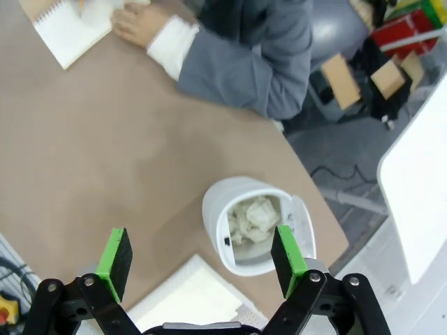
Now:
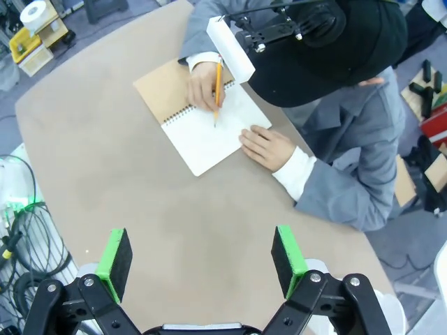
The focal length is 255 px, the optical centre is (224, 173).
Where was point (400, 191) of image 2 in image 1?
[341, 93]
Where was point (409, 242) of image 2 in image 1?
[357, 152]
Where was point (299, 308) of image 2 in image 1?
on the gripper
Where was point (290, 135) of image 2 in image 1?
[173, 9]
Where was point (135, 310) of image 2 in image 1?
[25, 229]
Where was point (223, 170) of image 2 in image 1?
[93, 57]
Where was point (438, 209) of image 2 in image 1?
[386, 117]
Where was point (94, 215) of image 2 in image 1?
out of view
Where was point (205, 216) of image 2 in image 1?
[75, 110]
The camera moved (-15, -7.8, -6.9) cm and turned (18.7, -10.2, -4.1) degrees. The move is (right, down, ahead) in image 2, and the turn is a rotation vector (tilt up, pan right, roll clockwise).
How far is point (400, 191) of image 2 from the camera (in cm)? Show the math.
Same point in image 1: (341, 93)
Lens distortion: too large to triangulate
Estimated depth ≈ 106.3 cm
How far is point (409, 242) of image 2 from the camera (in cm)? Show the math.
Same point in image 1: (357, 152)
Lens distortion: too large to triangulate
Estimated depth ≈ 142.5 cm
